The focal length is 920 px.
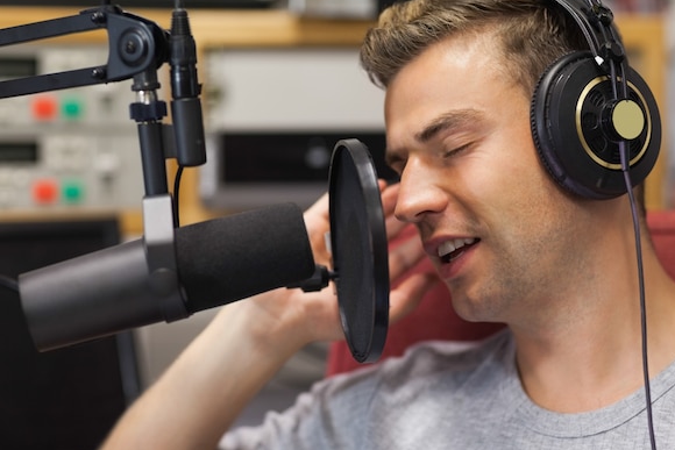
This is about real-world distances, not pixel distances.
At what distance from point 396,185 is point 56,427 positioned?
76 centimetres

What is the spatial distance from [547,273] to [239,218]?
456 millimetres

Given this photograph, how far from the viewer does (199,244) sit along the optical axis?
72cm

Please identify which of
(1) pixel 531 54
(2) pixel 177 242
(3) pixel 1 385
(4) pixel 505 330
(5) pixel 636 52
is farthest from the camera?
(5) pixel 636 52

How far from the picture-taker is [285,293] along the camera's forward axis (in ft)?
4.16

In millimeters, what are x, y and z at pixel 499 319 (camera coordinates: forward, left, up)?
(1104, -195, -113)

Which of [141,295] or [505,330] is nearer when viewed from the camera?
[141,295]

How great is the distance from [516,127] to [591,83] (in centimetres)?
11

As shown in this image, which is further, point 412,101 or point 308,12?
point 308,12

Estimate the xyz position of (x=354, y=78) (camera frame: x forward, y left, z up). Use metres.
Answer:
(1.78, -0.03, 0.28)

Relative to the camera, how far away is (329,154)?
1.78 m

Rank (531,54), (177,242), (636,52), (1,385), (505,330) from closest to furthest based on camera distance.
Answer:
(177,242) → (531,54) → (505,330) → (1,385) → (636,52)

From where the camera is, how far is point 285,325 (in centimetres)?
126

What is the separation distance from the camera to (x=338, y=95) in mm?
1775

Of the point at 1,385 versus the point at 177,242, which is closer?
the point at 177,242

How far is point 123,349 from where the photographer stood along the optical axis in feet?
5.27

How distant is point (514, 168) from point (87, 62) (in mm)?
980

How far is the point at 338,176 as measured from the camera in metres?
0.92

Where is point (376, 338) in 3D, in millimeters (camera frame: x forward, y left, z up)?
(819, -35, -102)

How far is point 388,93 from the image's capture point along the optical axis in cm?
116

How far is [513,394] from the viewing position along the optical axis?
117 cm

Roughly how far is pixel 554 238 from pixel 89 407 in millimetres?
919

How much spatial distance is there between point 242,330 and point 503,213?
419 millimetres
